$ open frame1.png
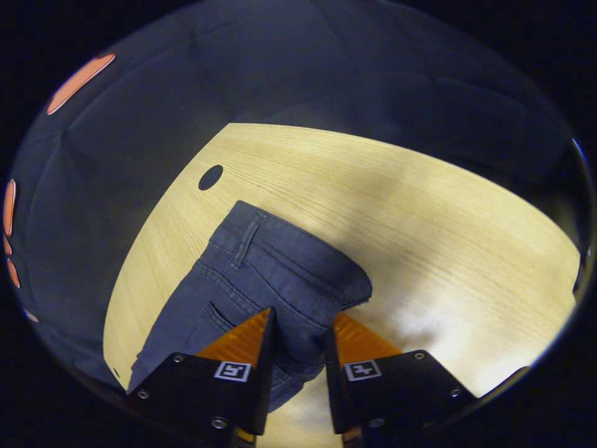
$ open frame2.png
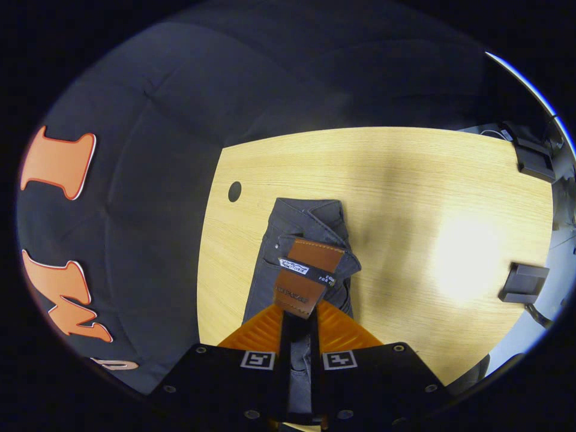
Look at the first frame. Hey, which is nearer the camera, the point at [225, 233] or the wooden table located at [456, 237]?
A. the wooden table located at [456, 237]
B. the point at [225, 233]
A. the wooden table located at [456, 237]
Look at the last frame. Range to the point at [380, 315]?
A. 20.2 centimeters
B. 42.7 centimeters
A. 20.2 centimeters
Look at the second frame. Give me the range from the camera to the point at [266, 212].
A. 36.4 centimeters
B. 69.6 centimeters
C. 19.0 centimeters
A. 36.4 centimeters
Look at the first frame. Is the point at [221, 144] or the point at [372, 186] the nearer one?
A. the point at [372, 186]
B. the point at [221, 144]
A. the point at [372, 186]
